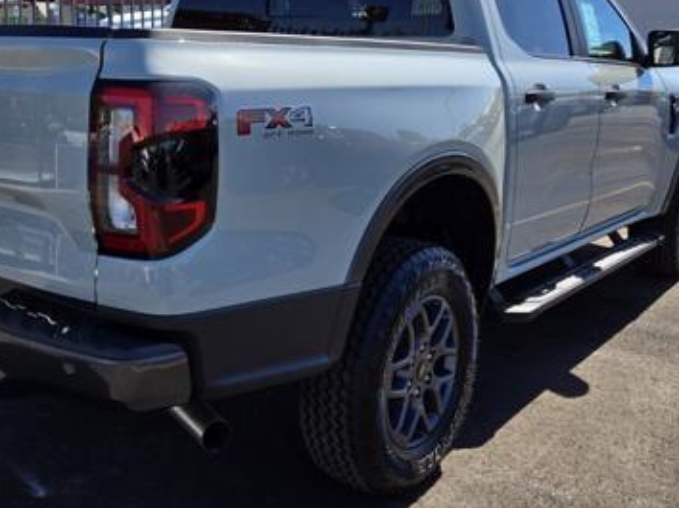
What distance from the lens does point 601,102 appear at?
442 centimetres

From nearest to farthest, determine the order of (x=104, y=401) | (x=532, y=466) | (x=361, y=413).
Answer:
(x=104, y=401) < (x=361, y=413) < (x=532, y=466)

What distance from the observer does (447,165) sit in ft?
10.0

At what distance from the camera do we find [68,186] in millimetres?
2159

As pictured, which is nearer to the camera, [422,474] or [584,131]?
[422,474]

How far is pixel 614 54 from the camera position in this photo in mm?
4949

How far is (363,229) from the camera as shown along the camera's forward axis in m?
2.65

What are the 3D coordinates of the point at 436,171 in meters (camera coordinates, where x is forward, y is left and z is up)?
(2.99, -0.32, 0.28)

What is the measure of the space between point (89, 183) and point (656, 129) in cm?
404

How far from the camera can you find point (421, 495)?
321cm

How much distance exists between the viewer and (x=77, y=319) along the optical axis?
7.34 feet

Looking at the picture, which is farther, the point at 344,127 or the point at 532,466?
the point at 532,466

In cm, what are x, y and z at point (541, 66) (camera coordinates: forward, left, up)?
(388, -87, 81)

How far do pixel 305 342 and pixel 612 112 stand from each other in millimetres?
2715

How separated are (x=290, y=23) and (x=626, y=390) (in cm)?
227

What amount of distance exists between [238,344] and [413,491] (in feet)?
3.91

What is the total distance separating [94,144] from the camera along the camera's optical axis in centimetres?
211

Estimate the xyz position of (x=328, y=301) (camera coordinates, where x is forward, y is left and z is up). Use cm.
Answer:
(255, 3, -14)

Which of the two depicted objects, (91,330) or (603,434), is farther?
(603,434)

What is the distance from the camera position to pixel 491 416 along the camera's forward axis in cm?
389

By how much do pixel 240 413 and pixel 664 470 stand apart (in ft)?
5.39

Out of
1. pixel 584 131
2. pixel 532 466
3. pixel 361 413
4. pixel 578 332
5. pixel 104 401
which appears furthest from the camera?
pixel 578 332

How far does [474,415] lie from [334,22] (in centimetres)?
180
